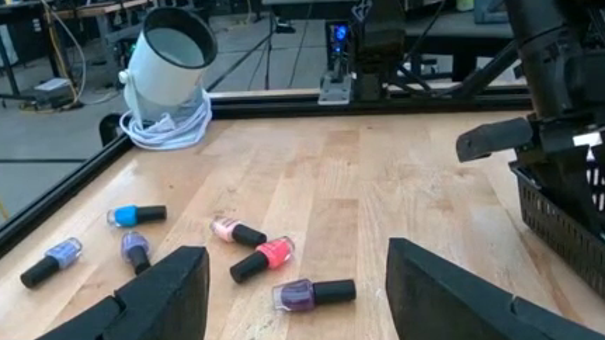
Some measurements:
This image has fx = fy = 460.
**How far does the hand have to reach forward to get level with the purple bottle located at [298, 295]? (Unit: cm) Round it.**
19 cm

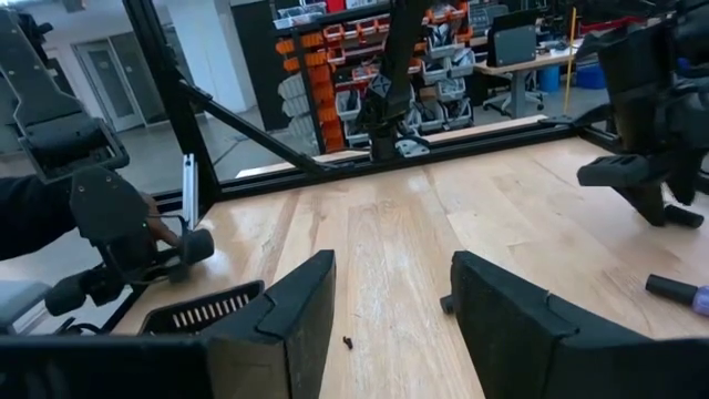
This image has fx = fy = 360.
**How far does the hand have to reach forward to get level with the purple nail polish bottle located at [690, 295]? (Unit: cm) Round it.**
14 cm

